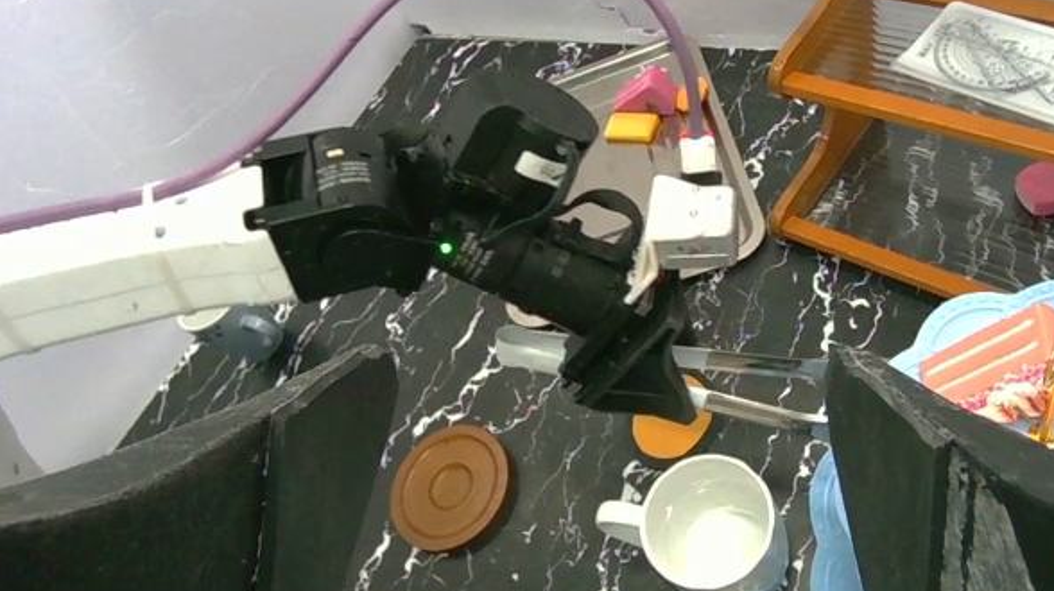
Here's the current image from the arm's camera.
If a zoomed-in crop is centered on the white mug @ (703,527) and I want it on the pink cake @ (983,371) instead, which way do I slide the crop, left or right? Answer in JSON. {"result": "right"}
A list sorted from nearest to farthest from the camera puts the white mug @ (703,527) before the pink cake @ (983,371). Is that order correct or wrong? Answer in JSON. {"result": "wrong"}
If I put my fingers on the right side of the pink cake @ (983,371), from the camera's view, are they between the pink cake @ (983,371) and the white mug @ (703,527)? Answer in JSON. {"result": "no"}
